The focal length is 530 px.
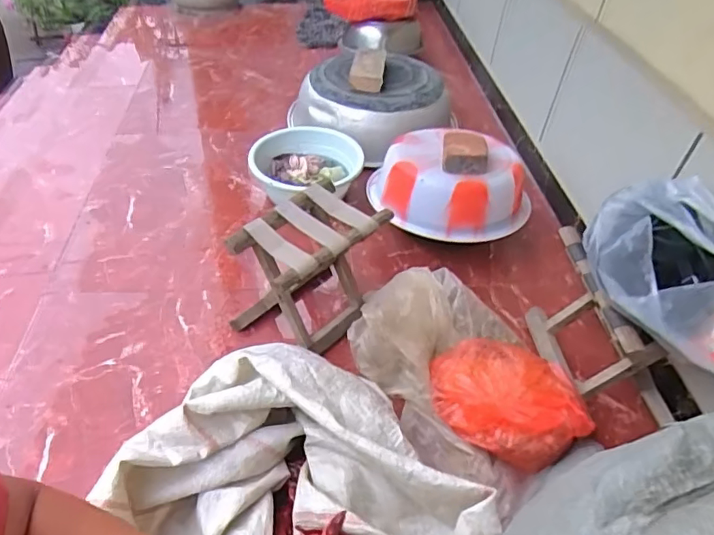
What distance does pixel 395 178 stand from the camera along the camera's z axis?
1422mm

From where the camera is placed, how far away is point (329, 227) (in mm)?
1095

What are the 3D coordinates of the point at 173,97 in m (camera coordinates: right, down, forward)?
(-0.686, -0.634, 1.894)

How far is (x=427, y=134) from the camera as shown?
4.877 feet

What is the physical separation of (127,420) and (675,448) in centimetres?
95.1

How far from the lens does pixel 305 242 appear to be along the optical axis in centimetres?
110.0

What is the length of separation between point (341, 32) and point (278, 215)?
156.1 centimetres

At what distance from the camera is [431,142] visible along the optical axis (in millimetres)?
1489

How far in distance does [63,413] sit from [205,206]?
69.3cm

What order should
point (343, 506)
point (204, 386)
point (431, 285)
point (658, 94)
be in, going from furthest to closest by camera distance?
point (658, 94), point (431, 285), point (204, 386), point (343, 506)

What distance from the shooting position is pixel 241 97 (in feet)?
6.79

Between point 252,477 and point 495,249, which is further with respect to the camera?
point 495,249

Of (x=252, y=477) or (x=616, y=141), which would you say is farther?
(x=616, y=141)

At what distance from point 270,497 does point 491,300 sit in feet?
2.51

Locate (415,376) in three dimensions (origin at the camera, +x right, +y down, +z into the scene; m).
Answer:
(0.120, 0.229, 1.130)

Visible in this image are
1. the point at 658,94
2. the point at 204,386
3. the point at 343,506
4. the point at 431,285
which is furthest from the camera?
the point at 658,94

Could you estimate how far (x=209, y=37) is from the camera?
2.40 meters

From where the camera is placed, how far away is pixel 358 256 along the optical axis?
1.49 meters

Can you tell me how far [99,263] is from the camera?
132.1 cm

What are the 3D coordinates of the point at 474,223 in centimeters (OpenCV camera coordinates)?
(28.9, -11.2, 135.5)

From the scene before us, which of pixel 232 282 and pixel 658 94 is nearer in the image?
pixel 232 282

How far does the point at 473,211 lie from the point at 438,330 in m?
0.34

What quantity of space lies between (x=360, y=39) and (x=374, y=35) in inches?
2.84
